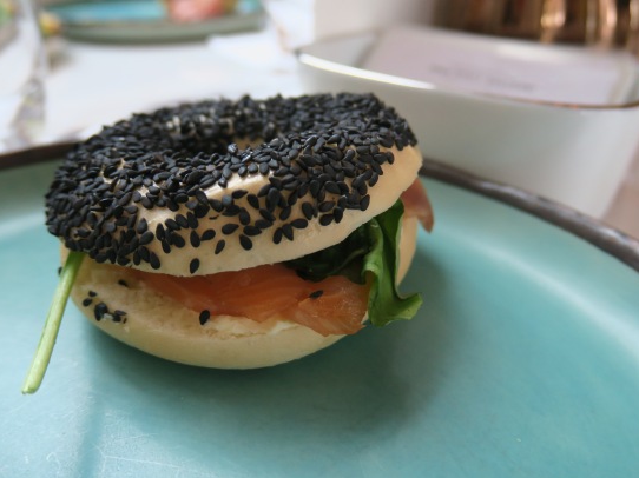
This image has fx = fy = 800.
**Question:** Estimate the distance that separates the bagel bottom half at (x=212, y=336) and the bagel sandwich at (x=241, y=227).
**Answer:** 24 mm.

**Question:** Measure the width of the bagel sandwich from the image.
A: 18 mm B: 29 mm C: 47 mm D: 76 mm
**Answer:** D

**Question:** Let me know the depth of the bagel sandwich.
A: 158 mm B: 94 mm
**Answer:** A

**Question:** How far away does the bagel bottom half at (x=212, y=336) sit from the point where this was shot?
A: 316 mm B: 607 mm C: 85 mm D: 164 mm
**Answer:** D

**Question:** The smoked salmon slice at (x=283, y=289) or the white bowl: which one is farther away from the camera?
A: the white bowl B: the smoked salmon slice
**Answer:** A

